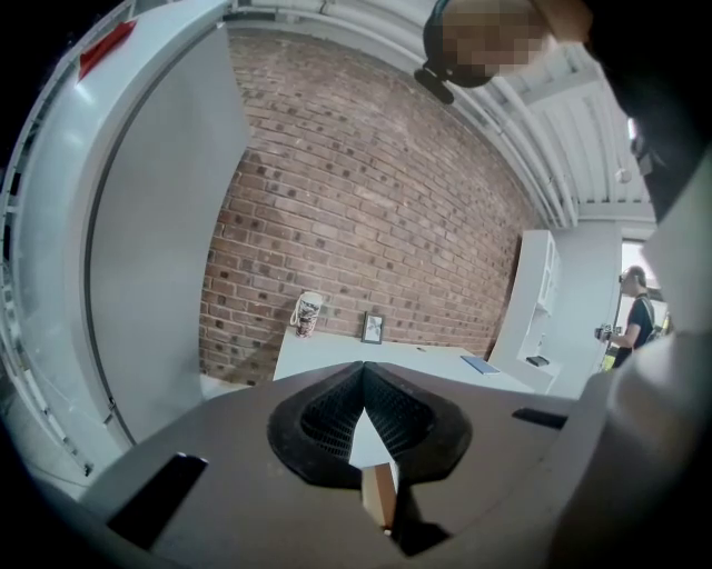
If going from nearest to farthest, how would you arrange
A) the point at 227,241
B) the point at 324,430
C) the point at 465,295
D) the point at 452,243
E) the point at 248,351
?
1. the point at 324,430
2. the point at 227,241
3. the point at 248,351
4. the point at 452,243
5. the point at 465,295

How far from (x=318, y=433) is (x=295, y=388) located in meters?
0.024

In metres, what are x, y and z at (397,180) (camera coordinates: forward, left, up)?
(0.773, -0.202, 0.526)

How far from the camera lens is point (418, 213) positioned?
841 mm

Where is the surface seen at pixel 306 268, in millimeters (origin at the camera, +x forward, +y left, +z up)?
(709, 224, 63)

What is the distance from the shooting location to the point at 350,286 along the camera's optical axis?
2.577ft

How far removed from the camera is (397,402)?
0.073m

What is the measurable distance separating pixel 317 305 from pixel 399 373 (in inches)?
22.89

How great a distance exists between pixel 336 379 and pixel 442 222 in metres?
1.045

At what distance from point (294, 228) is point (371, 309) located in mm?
525

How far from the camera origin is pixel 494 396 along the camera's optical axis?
5.4 cm

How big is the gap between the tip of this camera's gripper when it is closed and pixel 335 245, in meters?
0.669

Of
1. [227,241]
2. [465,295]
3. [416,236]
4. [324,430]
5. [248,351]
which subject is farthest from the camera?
[465,295]

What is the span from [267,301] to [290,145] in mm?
705

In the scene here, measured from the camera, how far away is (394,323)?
90.0 centimetres

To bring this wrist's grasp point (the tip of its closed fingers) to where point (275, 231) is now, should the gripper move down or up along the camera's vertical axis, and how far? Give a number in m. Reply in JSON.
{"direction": "up", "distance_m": 0.267}

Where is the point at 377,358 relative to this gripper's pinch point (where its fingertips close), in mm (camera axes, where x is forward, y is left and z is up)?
(558, -74, -265)

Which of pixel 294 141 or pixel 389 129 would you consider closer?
pixel 294 141

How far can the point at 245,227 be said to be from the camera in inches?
23.59

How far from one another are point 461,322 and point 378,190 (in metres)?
1.040

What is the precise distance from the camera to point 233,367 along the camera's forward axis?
661 mm

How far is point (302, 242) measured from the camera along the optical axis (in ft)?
2.249

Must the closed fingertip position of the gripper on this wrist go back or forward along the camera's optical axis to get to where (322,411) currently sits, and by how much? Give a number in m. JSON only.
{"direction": "back", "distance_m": 0.044}

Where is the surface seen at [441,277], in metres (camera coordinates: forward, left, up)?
(0.958, -0.502, 0.034)

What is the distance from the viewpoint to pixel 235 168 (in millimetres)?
482

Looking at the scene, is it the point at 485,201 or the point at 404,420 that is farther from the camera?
the point at 485,201

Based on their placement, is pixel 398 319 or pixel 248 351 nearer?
pixel 248 351
